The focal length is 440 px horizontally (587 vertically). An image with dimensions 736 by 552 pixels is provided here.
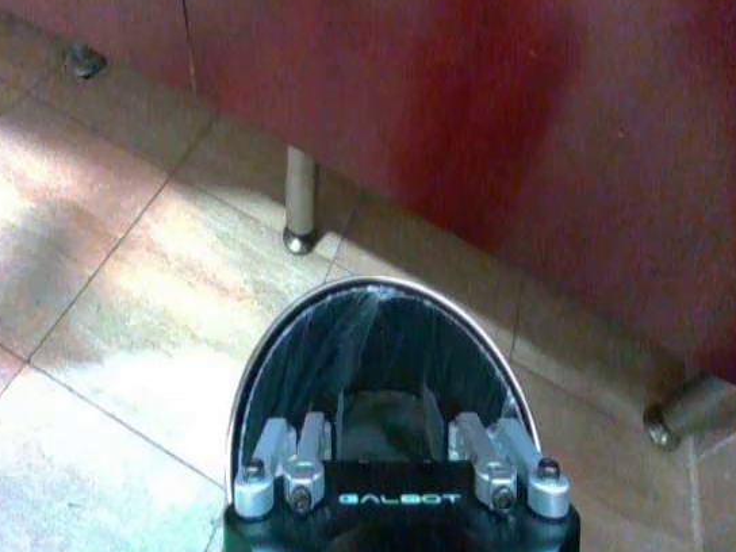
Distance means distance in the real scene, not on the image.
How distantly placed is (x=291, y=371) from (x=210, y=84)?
31.8 centimetres

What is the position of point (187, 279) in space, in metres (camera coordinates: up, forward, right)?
(-0.004, 0.669, -0.278)

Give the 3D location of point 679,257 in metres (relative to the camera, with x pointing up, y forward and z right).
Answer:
(0.014, 0.436, 0.309)

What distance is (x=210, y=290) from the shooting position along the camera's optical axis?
66.8cm

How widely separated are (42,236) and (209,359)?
1.007 ft

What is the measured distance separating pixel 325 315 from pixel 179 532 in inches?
12.04

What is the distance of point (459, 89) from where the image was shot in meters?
0.424

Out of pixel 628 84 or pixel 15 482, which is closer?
pixel 628 84

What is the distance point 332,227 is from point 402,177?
263 millimetres

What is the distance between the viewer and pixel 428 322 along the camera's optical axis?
40.0cm

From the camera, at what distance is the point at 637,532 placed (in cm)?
60.4

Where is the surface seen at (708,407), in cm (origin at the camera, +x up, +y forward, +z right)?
(-13.5, 60.1, 46.4)

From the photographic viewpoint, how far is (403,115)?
463 millimetres

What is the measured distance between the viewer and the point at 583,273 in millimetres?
488

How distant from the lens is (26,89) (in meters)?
0.780

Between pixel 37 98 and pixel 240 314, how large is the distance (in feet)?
1.672

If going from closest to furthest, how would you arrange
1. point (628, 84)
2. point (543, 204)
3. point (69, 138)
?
point (628, 84) → point (543, 204) → point (69, 138)

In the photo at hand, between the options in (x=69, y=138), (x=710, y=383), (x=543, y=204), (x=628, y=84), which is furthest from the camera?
(x=69, y=138)

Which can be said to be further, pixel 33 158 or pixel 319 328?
pixel 33 158

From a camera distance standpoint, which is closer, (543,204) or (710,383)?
(543,204)

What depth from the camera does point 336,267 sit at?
2.365 ft

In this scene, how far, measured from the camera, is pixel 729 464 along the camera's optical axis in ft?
1.937

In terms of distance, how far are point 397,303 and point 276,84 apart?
0.821 ft
